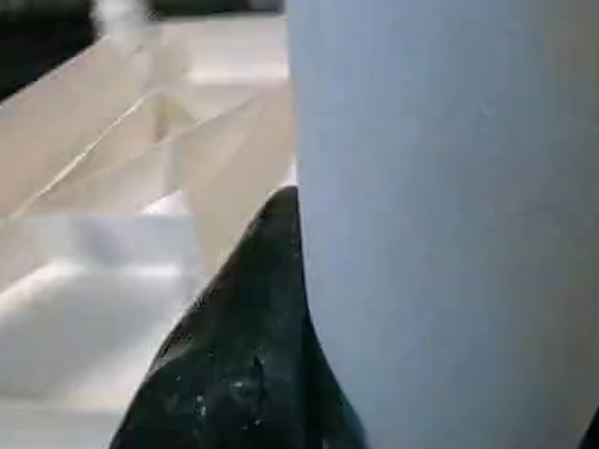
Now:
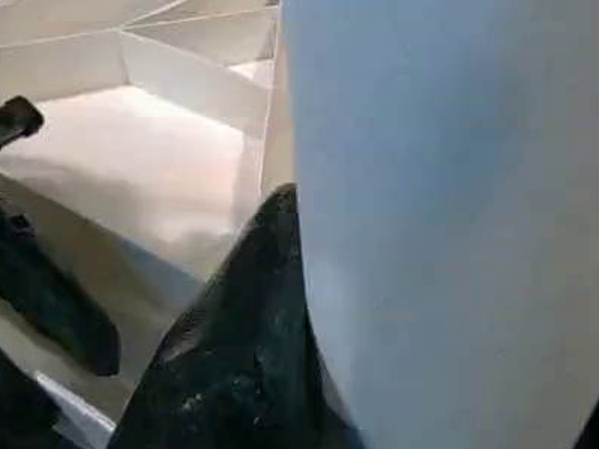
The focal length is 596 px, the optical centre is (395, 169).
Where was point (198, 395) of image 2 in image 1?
on the gripper
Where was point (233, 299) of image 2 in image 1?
on the gripper
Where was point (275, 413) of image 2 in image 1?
on the gripper
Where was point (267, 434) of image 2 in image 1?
on the gripper
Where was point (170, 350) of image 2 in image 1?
on the gripper
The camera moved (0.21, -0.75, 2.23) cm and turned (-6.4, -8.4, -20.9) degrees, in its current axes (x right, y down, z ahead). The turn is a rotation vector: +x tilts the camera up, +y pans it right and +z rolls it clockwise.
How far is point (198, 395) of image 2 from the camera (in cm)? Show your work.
Match in image 1: it moves with the camera, so can't triangulate
Depth ≈ 5.6 cm
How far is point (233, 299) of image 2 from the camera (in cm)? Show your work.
Match in image 1: it moves with the camera, so can't triangulate
Depth ≈ 6.7 cm
